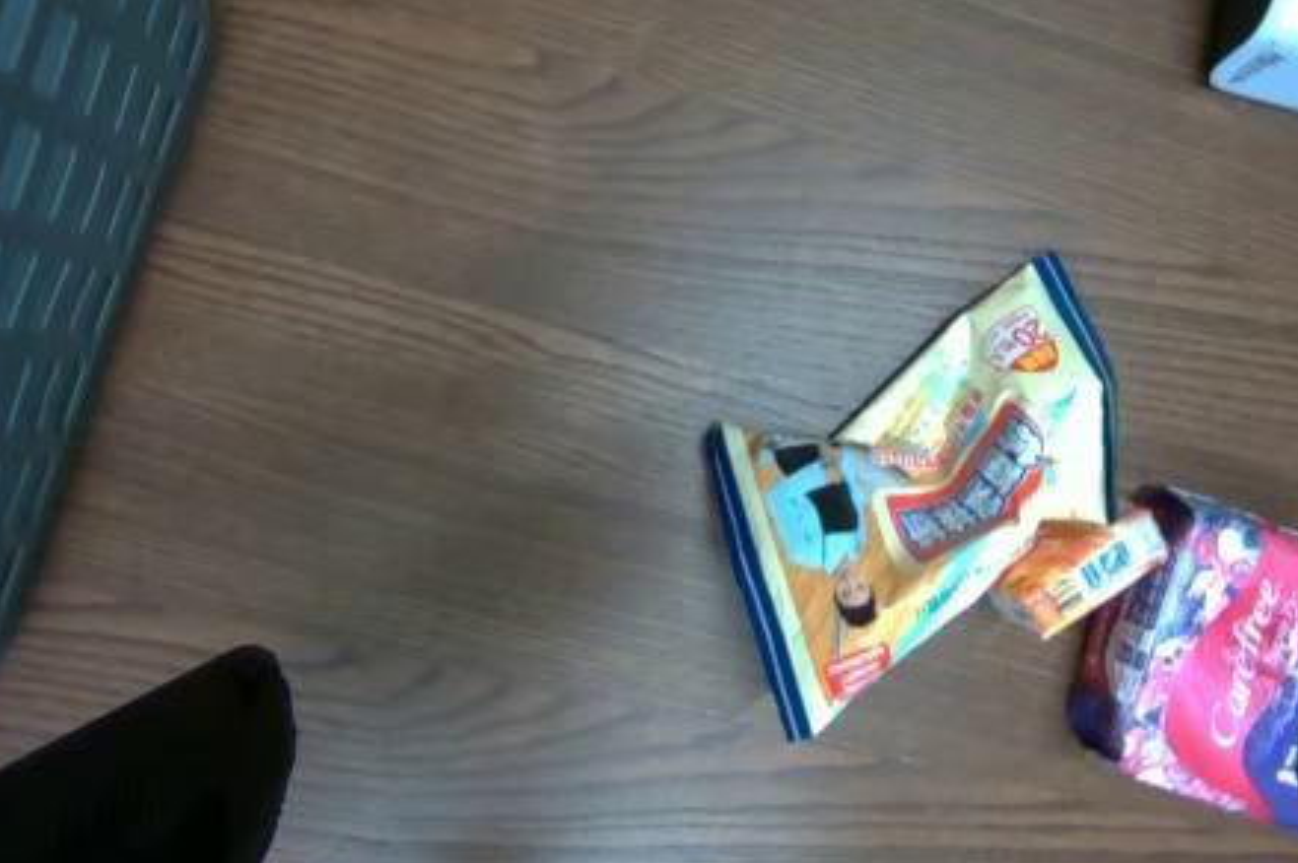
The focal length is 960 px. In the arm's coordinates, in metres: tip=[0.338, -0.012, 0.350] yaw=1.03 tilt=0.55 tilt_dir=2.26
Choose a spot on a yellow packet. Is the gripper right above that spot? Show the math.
Yellow packet: at (885, 515)
Spot straight below the gripper: (627, 480)
Error right in the picture ~ 0.109 m
Error up in the picture ~ -0.013 m
Picture right, in the arm's axes = (cos(yaw), sin(yaw)) = (cos(1.03), sin(1.03)) = (0.515, 0.857)
Picture up, in the arm's axes = (-sin(yaw), cos(yaw)) = (-0.857, 0.515)
Move = error right * picture right + error up * picture up = 0.109 * (0.515, 0.857) + (-0.013) * (-0.857, 0.515) = (0.067, 0.087) m
Target = tip + move = (0.338, -0.012) + (0.067, 0.087) = (0.405, 0.075) m
Distance to move = sqrt(0.067**2 + 0.087**2) = 0.110 m
Lined up (within 0.02 m)? 0.110 >= 0.02, so no
